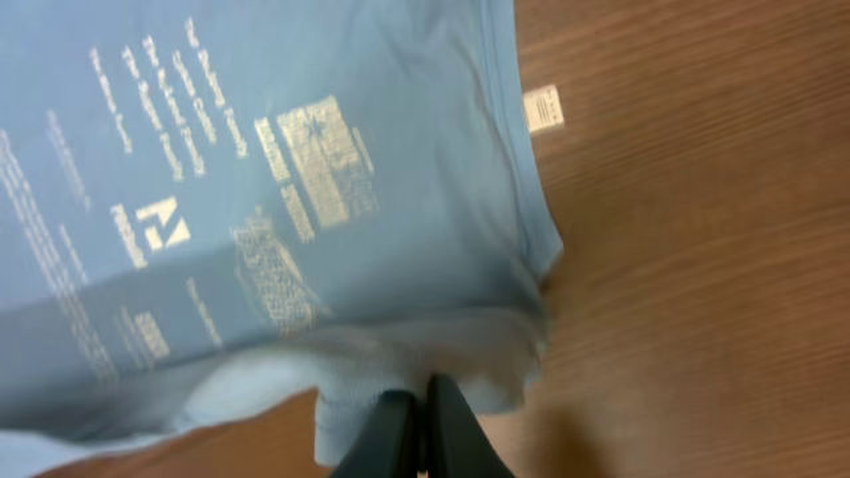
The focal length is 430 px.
Give me the signed offset of the small white tag from the camera along each of the axes x right, y up, z backward, in m.
(0.085, 0.084, -0.294)
